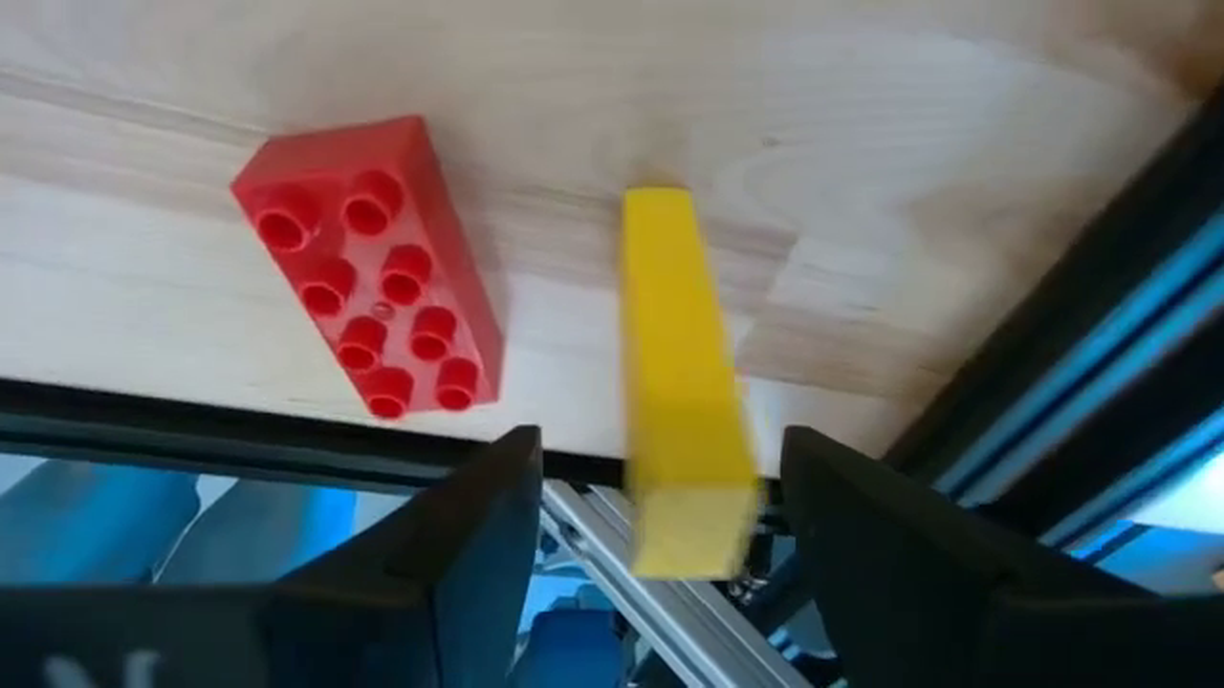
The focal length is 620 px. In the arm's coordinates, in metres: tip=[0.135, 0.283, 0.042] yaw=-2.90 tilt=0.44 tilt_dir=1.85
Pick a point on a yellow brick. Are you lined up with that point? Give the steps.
Yellow brick: at (674, 379)
Going straight down, the gripper lands at: (668, 446)
Offset right in the picture ~ -0.001 m
Offset up in the picture ~ 0.022 m
Picture right, in the arm's axes = (cos(yaw), sin(yaw)) = (cos(-2.90), sin(-2.90)) = (-0.971, -0.239)
Picture up, in the arm's axes = (-sin(yaw), cos(yaw)) = (0.239, -0.971)
Move = offset right * picture right + offset up * picture up = -0.001 * (-0.971, -0.239) + 0.022 * (0.239, -0.971) = (0.006, -0.021) m
Goal = tip + move = (0.135, 0.283) + (0.006, -0.021) = (0.141, 0.262) m
Length of the move = sqrt(0.006**2 + (-0.021)**2) = 0.022 m
Lined up (within 0.02 m)? 0.022 >= 0.02, so no
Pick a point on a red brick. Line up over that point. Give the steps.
Red brick: at (373, 266)
Going straight down, the gripper lands at: (668, 446)
Offset right in the picture ~ -0.056 m
Offset up in the picture ~ 0.016 m
Picture right, in the arm's axes = (cos(yaw), sin(yaw)) = (cos(-2.90), sin(-2.90)) = (-0.971, -0.239)
Picture up, in the arm's axes = (-sin(yaw), cos(yaw)) = (0.239, -0.971)
Move = offset right * picture right + offset up * picture up = -0.056 * (-0.971, -0.239) + 0.016 * (0.239, -0.971) = (0.058, -0.002) m
Goal = tip + move = (0.135, 0.283) + (0.058, -0.002) = (0.193, 0.281) m
Length of the move = sqrt(0.058**2 + (-0.002)**2) = 0.058 m
Already lined up (within 0.02 m)? 0.058 >= 0.02, so no
